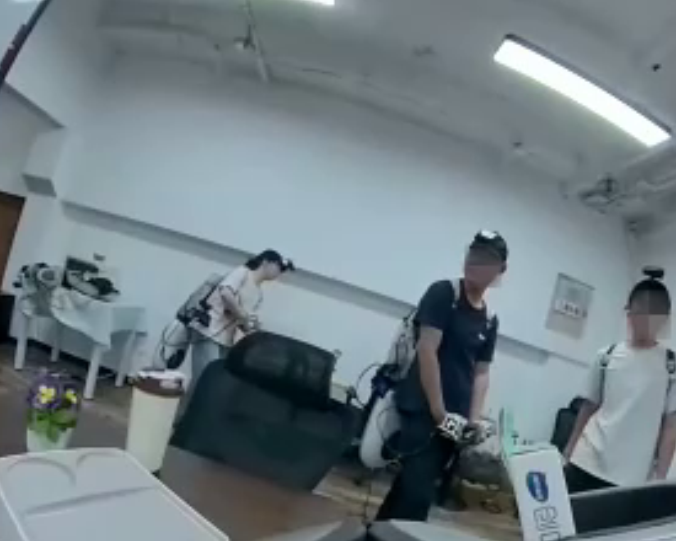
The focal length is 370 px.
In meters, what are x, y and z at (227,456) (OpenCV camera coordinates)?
(-0.299, 0.480, 0.877)

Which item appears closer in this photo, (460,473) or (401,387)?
(401,387)

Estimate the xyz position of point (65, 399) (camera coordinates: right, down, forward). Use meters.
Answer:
(-0.425, 0.182, 0.479)

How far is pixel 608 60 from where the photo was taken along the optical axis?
2.062 metres

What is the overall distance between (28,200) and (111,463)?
3882 millimetres

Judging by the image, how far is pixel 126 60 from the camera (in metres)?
3.256

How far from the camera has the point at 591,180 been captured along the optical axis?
303.3 centimetres

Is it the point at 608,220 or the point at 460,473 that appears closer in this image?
the point at 460,473

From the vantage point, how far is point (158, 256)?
3078 millimetres

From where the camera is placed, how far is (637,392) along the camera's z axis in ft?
3.968

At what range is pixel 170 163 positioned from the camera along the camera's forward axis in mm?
3150

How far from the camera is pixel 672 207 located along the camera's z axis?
2807mm

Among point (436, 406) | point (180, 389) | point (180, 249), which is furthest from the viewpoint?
point (180, 249)

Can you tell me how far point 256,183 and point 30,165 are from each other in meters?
2.195

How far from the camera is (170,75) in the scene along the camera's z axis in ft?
10.680

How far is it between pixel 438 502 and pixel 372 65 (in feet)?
11.938

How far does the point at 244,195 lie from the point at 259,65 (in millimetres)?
1115

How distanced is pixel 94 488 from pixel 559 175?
396.7cm

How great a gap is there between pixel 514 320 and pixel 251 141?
9.263 ft

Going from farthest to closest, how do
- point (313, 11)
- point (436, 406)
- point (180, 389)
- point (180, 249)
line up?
1. point (180, 249)
2. point (313, 11)
3. point (436, 406)
4. point (180, 389)

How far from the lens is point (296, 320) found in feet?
10.083

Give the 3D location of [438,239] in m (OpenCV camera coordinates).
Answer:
(0.870, -0.281, 3.188)

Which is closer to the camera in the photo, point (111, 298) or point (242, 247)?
point (111, 298)
